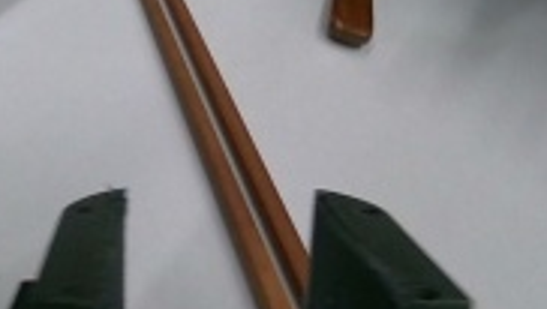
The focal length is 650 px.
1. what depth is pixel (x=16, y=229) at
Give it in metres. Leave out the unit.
0.153
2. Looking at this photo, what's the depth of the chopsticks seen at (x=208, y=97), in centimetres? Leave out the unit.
20.0
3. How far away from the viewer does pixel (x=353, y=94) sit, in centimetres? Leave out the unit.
22.6
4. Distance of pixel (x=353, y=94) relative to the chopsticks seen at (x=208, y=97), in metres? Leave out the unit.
0.052
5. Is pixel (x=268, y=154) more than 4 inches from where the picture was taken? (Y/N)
Y
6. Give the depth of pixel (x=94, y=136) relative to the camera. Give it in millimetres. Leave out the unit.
180
